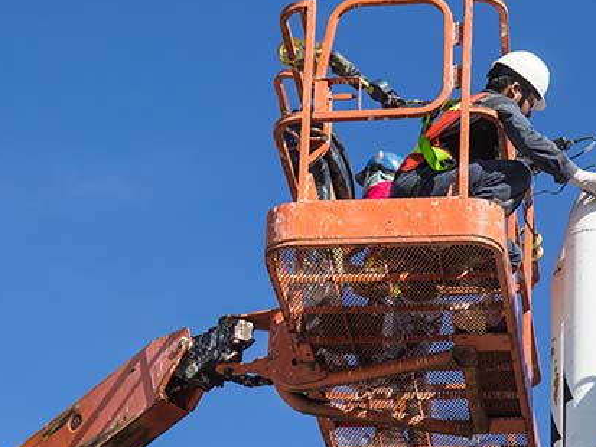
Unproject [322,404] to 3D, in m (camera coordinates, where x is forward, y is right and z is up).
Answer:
(14.13, 0.16, -1.18)

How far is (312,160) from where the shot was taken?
1309 cm

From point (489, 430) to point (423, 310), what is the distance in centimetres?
173

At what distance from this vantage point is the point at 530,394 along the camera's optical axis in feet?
46.1

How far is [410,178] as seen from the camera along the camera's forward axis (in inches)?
516

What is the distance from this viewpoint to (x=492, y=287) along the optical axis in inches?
495

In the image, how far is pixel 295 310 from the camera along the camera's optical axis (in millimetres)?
12954

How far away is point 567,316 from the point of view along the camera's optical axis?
14990 mm

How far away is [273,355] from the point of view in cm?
1395

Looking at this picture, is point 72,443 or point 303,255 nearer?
point 303,255

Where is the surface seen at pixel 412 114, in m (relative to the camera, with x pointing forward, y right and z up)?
(12.58, 0.66, 0.63)

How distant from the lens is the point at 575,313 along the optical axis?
14.9m

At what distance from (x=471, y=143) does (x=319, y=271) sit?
1.59m

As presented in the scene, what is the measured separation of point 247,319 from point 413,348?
138 cm

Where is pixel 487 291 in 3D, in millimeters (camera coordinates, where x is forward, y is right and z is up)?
(12621, 1102, -400)

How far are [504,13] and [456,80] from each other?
1657 millimetres

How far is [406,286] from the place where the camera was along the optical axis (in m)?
12.6

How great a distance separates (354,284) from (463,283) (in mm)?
636

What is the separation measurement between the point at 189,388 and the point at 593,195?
119 inches

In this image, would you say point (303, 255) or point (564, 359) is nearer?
point (303, 255)
